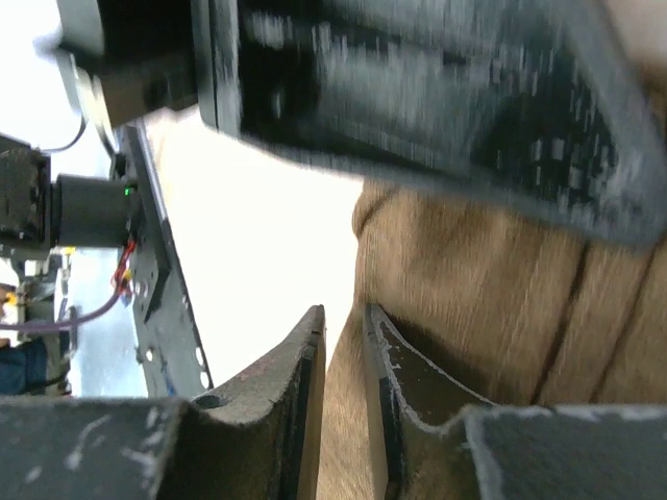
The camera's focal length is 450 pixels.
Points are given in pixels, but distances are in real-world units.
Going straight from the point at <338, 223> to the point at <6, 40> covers 23.3 inches.
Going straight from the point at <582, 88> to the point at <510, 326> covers 2.3 inches.
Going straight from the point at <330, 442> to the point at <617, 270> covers 4.8 inches.
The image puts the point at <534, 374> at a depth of 4.0 inches.
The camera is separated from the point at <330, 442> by 6.6 inches.
